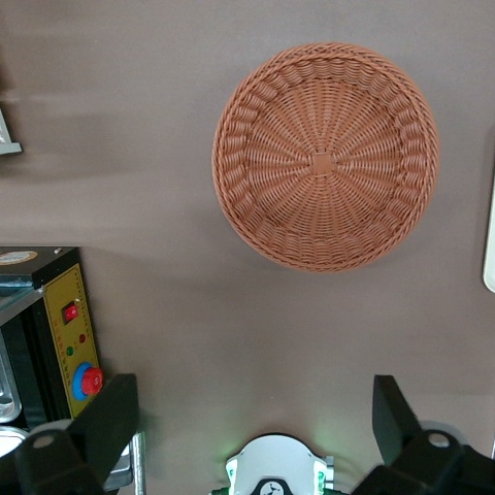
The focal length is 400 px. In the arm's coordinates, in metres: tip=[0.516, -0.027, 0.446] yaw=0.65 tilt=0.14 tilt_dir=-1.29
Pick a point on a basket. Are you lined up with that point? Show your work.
Basket: pixel (325, 154)
Going straight down, the gripper lands at: (293, 201)
Error right in the picture ~ 0.045 m
Error up in the picture ~ 0.065 m
Picture right, in the arm's axes = (cos(yaw), sin(yaw)) = (cos(0.65), sin(0.65)) = (0.796, 0.605)
Picture up, in the arm's axes = (-sin(yaw), cos(yaw)) = (-0.605, 0.796)
Move = error right * picture right + error up * picture up = 0.045 * (0.796, 0.605) + 0.065 * (-0.605, 0.796) = (-0.004, 0.079) m
Target = tip + move = (0.516, -0.027) + (-0.004, 0.079) = (0.512, 0.052) m
Length of the move = sqrt((-0.004)**2 + 0.079**2) = 0.079 m
Lined up (within 0.02 m)? 0.079 >= 0.02, so no
